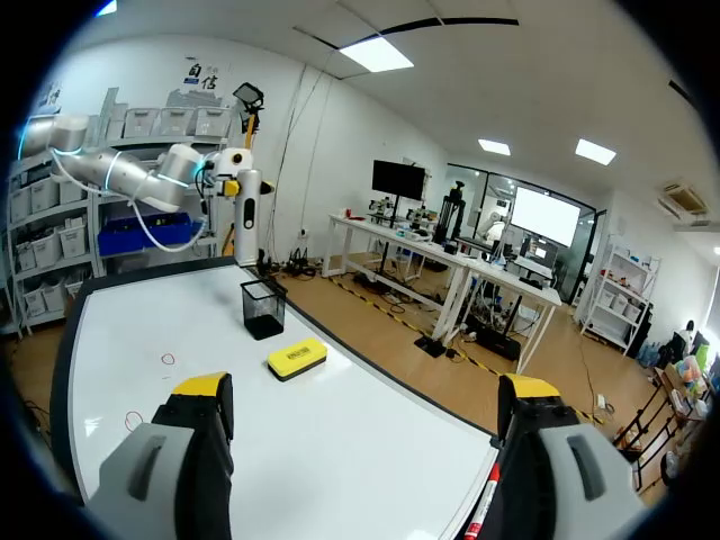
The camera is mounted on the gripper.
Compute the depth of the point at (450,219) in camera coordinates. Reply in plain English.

About 13.7 feet from the camera.

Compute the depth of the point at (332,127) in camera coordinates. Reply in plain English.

About 8.9 feet from the camera.

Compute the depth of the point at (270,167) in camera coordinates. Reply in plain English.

About 7.6 feet from the camera.

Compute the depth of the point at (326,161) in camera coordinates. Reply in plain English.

About 9.4 feet from the camera.

